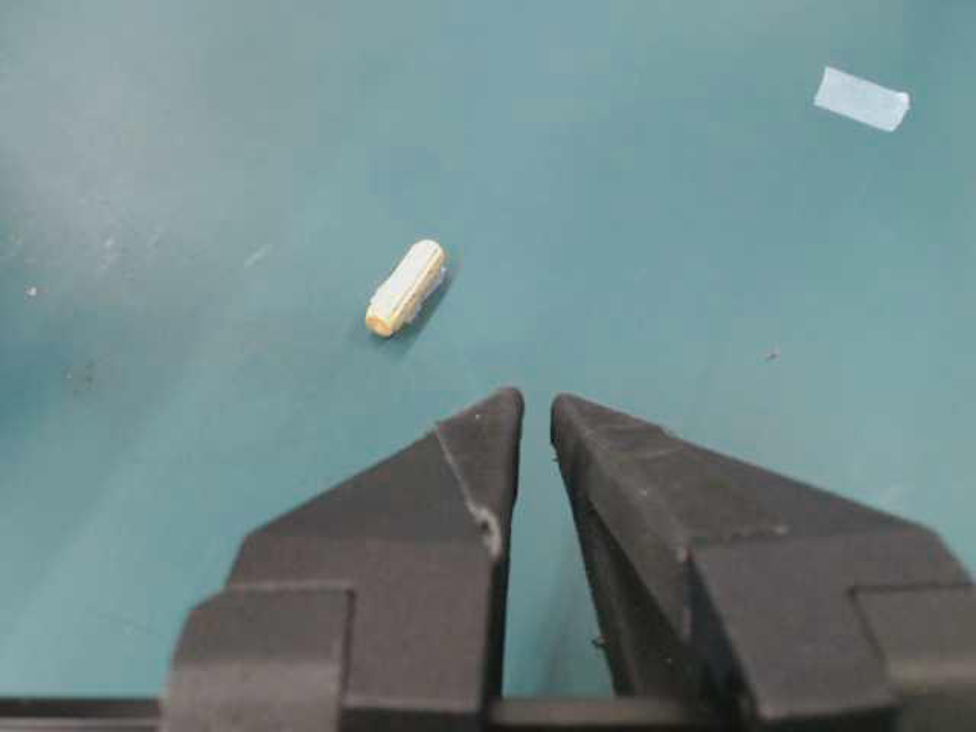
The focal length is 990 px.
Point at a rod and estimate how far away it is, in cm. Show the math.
Location: (404, 287)
Edge pixels: (374, 334), (439, 244)
Apparent size = √((439 − 374)² + (334 − 244)²) = 111 px
Actual size ≈ 2.5 cm
Distance = focal length × actual size / apparent size = 990 × 2.5 / 111 = 22.3 cm
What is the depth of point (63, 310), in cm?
21.1
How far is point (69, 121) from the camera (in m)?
0.239
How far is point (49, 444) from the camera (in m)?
0.195
